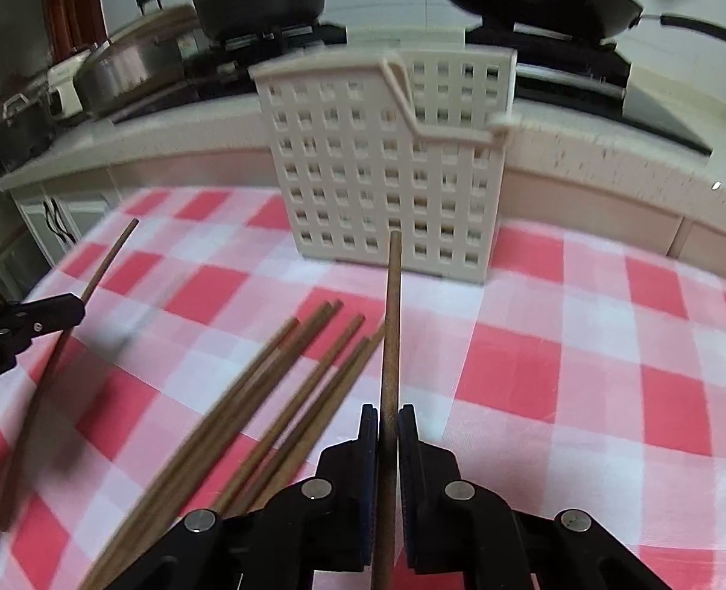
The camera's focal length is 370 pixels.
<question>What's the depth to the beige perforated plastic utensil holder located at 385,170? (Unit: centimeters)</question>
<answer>20.9 cm</answer>
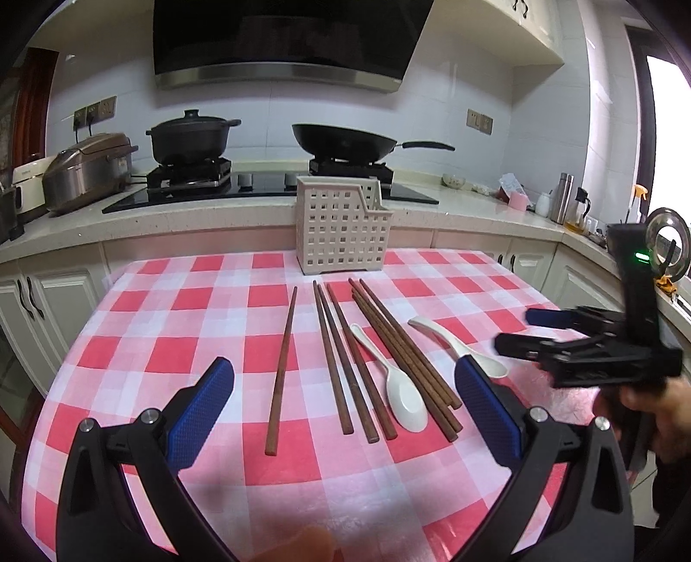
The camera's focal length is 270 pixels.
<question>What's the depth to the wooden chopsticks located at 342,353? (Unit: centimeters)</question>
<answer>27.5 cm</answer>
